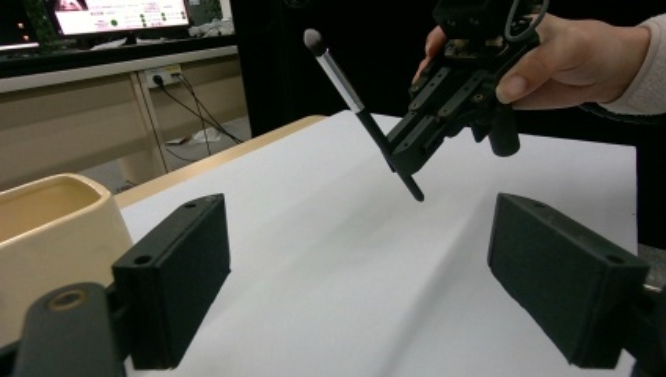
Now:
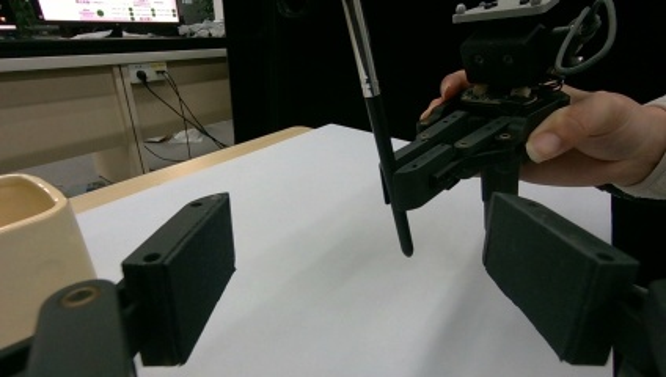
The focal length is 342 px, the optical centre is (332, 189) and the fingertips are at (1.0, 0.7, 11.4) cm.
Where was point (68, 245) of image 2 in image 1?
[115, 233]
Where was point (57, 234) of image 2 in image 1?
[104, 224]
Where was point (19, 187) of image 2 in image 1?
[67, 186]
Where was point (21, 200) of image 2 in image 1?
[69, 196]
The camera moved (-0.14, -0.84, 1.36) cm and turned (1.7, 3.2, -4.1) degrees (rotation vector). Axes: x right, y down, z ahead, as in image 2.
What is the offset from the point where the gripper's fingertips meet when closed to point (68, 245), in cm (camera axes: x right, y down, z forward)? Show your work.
In image 1: (115, 233)
Lens distortion: small
With the camera's turn undone = (115, 233) rotated by (-1.7, -3.2, 4.1) degrees = (83, 228)
Disparity in y = 228 - 245 = -17 px
Pixels from centre = 228 - 189 = 39 px
Depth = (focal length * move down - pixels from centre * move ahead) / disparity = (342 * (-0.84) - 39 * 1.36) / (-17) = (-287.28 - 53.04) / (-17) = -340.32 / (-17) = 20.0 cm
Right of the camera: about -15.6 cm
Down from the camera: about 3.3 cm
From the fingertips = (right, down, depth) - fingertips = (-15.6, 3.3, 20.0) - (1.0, 0.7, 11.4) = (-16.6, 2.6, 8.6) cm
Between the fingers? no
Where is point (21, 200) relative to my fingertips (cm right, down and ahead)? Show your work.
In image 1: (69, 196)
Lens distortion: small
With the camera's turn undone = (69, 196) rotated by (-1.7, -3.2, 4.1) degrees = (37, 186)
Disparity in x = 37 - 21 = 16 px
Pixels from centre = 37 - 332 = -295 px
Depth = (focal length * move right - pixels from centre * move ahead) / disparity = (342 * (-0.14) - (-295) * 1.36) / 16 = (-47.88 - (-401.2)) / 16 = 353.32 / 16 = 22.1 cm
Right of the camera: about -20.3 cm
Down from the camera: about 0.7 cm
From the fingertips = (right, down, depth) - fingertips = (-20.3, 0.7, 22.1) - (1.0, 0.7, 11.4) = (-21.3, 0.0, 10.7) cm
Between the fingers? no
